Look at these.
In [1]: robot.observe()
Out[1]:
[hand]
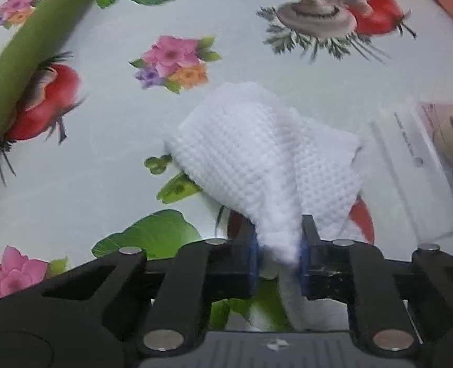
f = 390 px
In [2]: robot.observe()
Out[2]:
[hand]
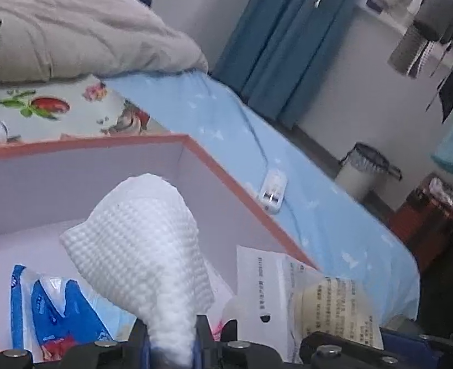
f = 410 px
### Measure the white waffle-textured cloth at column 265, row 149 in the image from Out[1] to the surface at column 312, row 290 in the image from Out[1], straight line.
0.067 m

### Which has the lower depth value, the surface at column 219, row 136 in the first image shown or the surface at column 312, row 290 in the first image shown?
the surface at column 312, row 290 in the first image shown

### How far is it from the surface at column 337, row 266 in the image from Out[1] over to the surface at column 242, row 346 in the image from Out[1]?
0.048 m

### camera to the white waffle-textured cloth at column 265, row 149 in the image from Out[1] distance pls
0.155 m

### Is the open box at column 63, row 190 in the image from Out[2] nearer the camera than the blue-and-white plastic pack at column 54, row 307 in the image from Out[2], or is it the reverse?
the blue-and-white plastic pack

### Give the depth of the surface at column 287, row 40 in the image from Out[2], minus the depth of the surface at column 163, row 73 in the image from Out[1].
2.063 m

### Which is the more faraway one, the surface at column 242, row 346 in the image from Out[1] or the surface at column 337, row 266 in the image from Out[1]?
the surface at column 337, row 266 in the image from Out[1]

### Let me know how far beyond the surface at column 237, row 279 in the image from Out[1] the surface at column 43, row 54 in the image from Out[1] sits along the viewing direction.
0.141 m

